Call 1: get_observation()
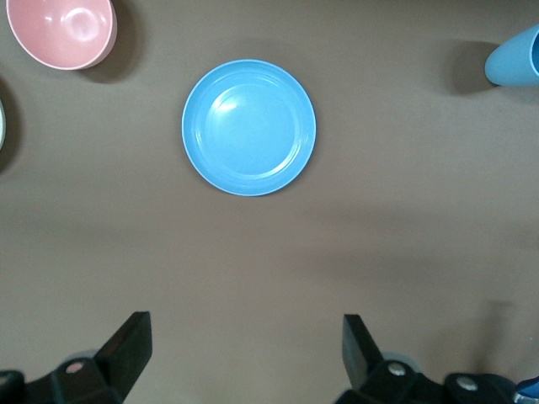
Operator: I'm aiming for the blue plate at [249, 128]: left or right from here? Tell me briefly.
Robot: Left!
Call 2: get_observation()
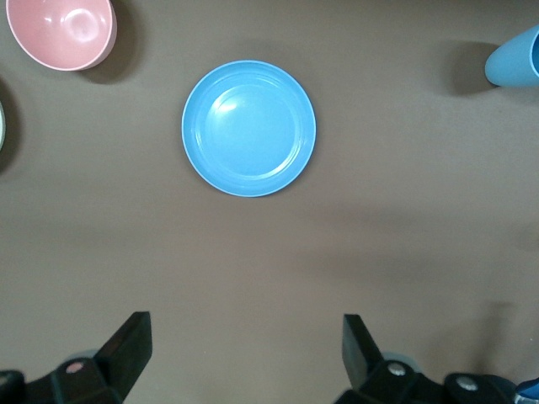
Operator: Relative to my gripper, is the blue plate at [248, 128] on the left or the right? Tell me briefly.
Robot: Left.
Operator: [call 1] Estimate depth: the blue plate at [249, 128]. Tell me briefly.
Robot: Around 49.8 centimeters.
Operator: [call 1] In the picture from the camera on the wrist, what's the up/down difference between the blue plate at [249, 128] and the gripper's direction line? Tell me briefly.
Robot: Jog 13.5 centimeters up.
